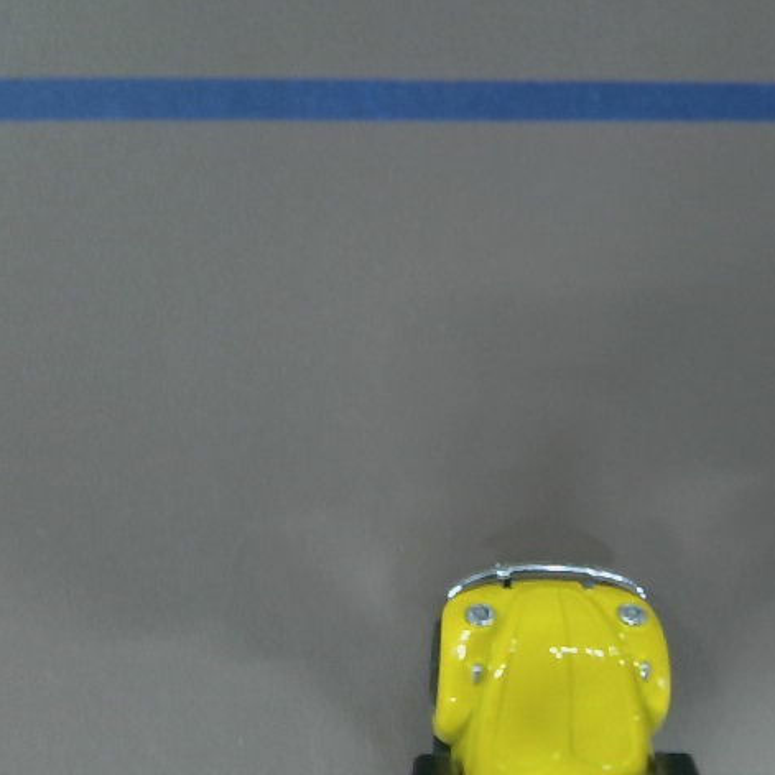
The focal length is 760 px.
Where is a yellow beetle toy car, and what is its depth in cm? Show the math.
Position in the image: (550, 658)
Edges: (433, 669), (670, 669)
Apparent size = 670 - 433 = 237 px
Actual size ≈ 4.4 cm
Distance from the camera = focal length · actual size / apparent size = 760 · 4.4 / 237 = 14.1 cm
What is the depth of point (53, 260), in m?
0.17
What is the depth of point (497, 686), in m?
0.13
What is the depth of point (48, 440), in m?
0.17
